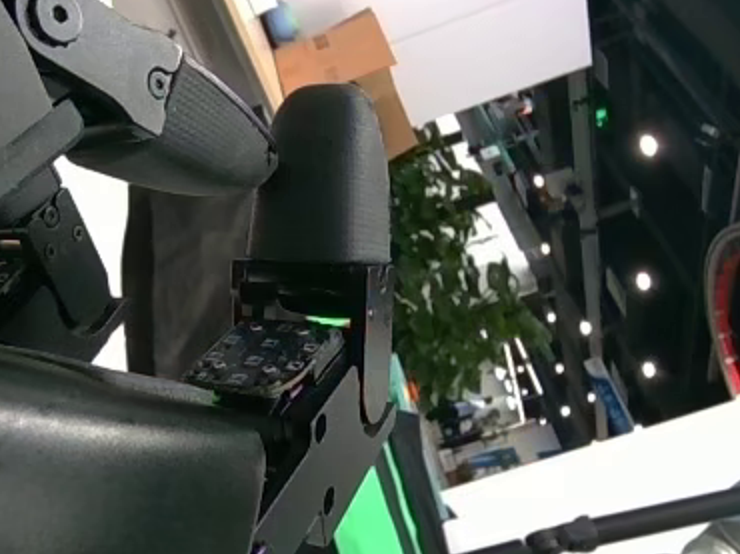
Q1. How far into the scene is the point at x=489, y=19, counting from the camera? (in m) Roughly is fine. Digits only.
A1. 2.6

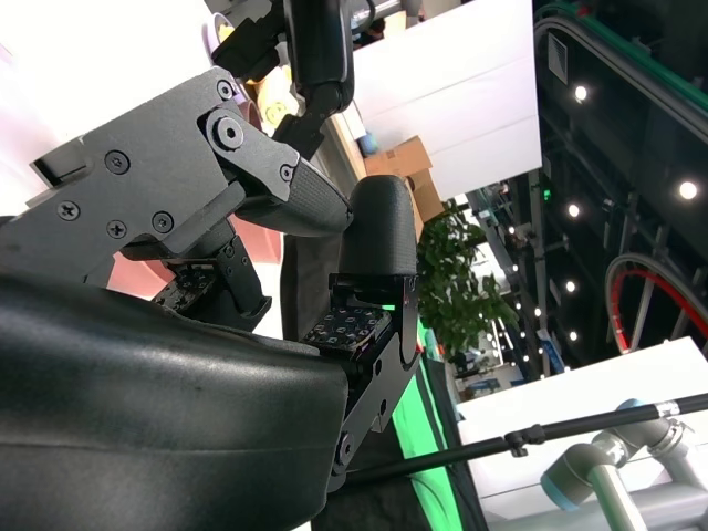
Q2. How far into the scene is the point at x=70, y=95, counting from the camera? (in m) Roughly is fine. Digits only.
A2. 0.4

